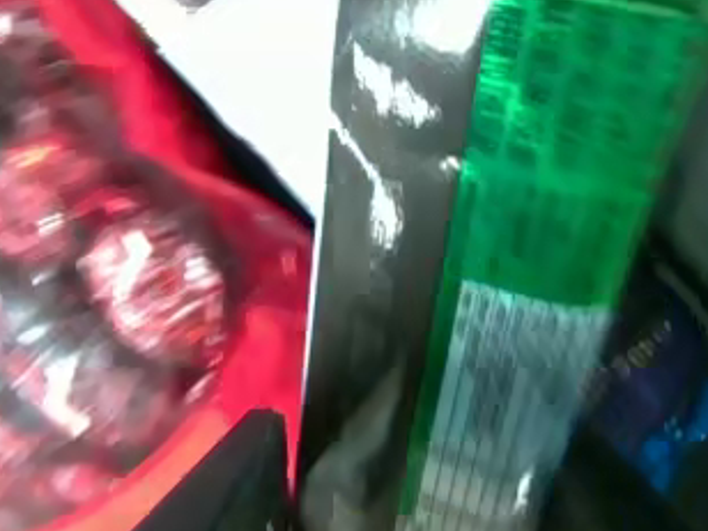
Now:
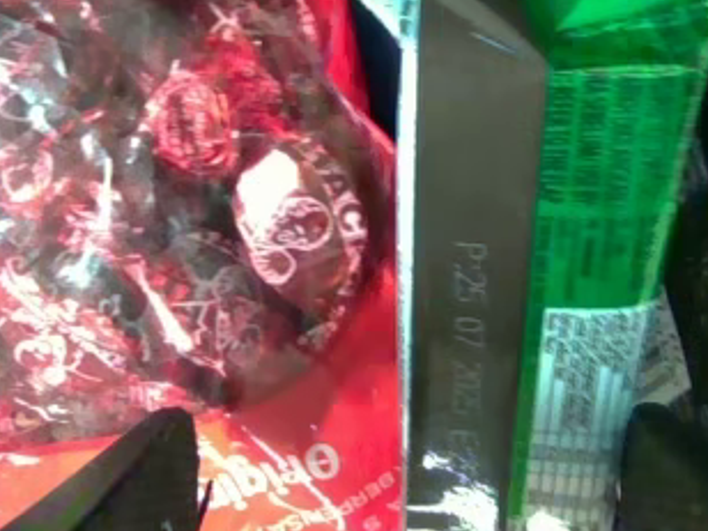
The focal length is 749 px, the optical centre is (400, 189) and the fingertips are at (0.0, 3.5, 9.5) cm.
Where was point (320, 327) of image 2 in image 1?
[203, 380]
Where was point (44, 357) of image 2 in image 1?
out of view
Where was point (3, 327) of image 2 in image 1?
out of view
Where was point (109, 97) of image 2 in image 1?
out of view
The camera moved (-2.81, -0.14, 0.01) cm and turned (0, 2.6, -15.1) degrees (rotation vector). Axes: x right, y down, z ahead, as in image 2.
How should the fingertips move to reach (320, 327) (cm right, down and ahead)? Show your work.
Match in image 1: (203, 380)
Lens distortion: small
With the camera's turn undone = (203, 380) rotated by (0, -2.6, 15.1) degrees = (123, 320)
Disparity in x = 123 - 320 = -197 px
Pixels from centre = 123 - 400 = -277 px
Depth = (focal length × move right - pixels from centre × move ahead) / disparity = (749 × (-2.81) - (-277) × 0.01) / (-197) = (-2104.69 - (-2.77)) / (-197) = -2101.92 / (-197) = 10.7 cm
Right of the camera = (x - centre x) × depth / focal length = (320 - 400) × 10.7 / 749 = -1.1 cm
Down from the camera = (y - centre y) × depth / focal length = (327 - 189) × 10.7 / 749 = 2.0 cm
From the fingertips = (right, down, depth) - fingertips = (-1.1, 2.0, 10.7) - (0.0, 3.5, 9.5) = (-1.1, -1.5, 1.2) cm
Would closing now pinch that exact spot? no
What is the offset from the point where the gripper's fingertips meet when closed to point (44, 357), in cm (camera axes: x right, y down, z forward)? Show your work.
Match in image 1: out of view, so can't triangulate
Depth ≈ 10.5 cm
Right of the camera = (x - centre x) × depth / focal length = (44 - 400) × 10.5 / 749 = -5.0 cm
Down from the camera = (y - centre y) × depth / focal length = (357 - 189) × 10.5 / 749 = 2.4 cm
From the fingertips = (right, down, depth) - fingertips = (-5.0, 2.4, 10.5) - (0.0, 3.5, 9.5) = (-5.0, -1.1, 1.0) cm
Would closing now pinch that exact spot? no
